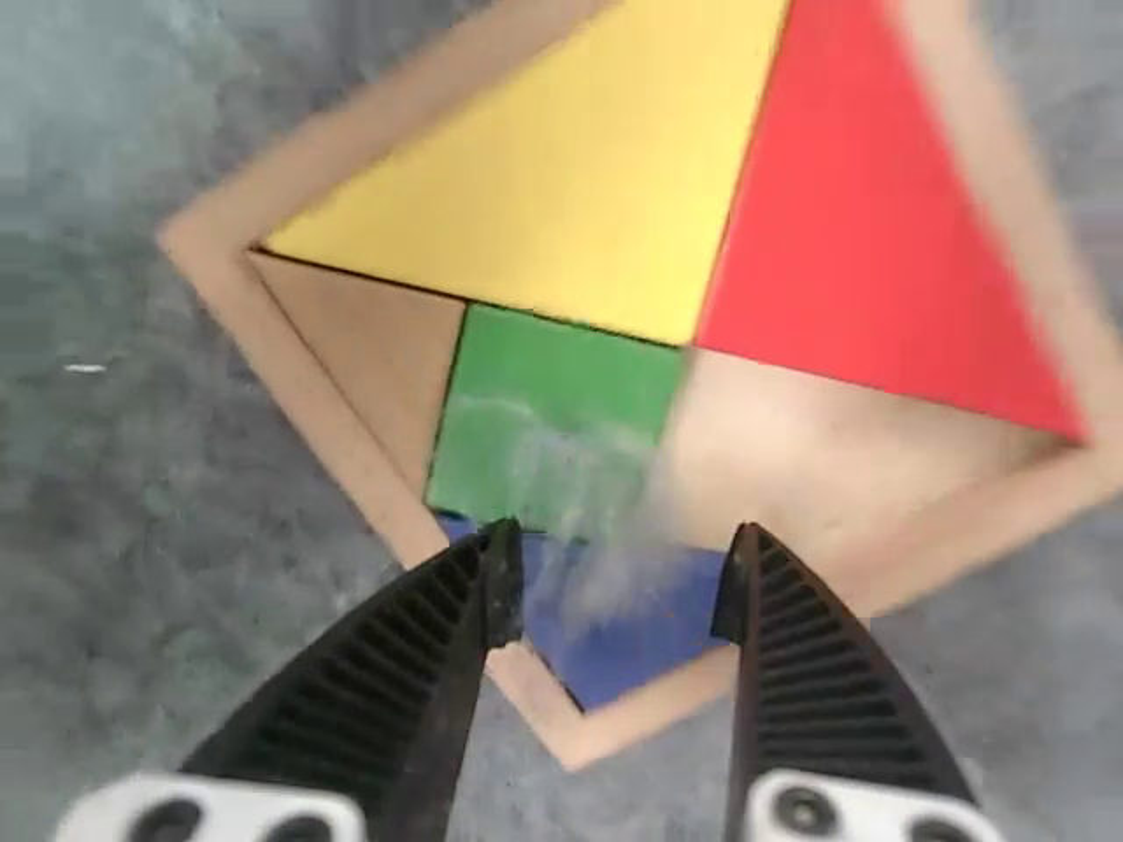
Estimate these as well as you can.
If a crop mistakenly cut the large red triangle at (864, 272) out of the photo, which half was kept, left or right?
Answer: Left.
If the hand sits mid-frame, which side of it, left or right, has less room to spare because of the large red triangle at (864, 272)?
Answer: Right.
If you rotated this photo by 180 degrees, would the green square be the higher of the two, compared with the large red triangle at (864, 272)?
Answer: Yes.
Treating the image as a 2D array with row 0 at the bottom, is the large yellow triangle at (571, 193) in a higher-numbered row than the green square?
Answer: Yes.
